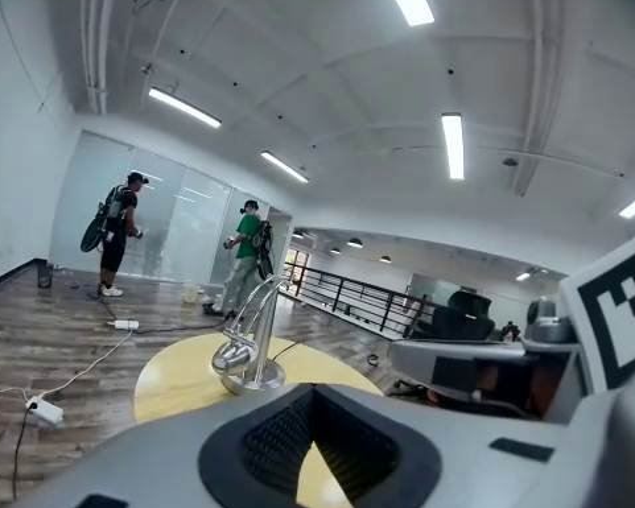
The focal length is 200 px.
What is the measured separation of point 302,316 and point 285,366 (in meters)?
3.667

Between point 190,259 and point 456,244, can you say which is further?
point 190,259

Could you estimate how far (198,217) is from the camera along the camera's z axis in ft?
13.614

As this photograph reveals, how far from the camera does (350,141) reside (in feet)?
13.666

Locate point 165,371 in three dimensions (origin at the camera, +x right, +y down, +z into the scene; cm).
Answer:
(-34.1, 25.2, 32.7)

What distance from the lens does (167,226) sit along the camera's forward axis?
143.24 inches

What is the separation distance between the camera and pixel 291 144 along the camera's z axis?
4561 millimetres

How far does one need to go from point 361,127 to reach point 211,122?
271.1cm

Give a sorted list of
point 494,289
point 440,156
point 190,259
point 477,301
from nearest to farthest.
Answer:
1. point 477,301
2. point 440,156
3. point 190,259
4. point 494,289

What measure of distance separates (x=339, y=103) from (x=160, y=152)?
3640 mm

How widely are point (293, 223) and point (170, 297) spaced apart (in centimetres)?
412.5

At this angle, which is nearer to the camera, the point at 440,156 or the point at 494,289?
the point at 440,156

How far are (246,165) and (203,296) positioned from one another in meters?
3.426

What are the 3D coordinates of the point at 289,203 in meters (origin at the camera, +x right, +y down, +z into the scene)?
(-0.833, -1.542, 6.041)

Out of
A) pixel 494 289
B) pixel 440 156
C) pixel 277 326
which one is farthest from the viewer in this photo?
pixel 494 289

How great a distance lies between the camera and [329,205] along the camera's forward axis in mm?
5498

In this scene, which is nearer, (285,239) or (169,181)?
(169,181)

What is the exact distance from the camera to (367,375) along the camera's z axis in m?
2.071

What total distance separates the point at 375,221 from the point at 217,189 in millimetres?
3802

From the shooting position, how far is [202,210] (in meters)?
4.214

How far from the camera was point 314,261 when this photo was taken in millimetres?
6806

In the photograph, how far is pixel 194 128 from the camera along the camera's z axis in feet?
12.335

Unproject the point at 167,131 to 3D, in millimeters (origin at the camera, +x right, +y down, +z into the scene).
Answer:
(-3104, -2715, 3344)
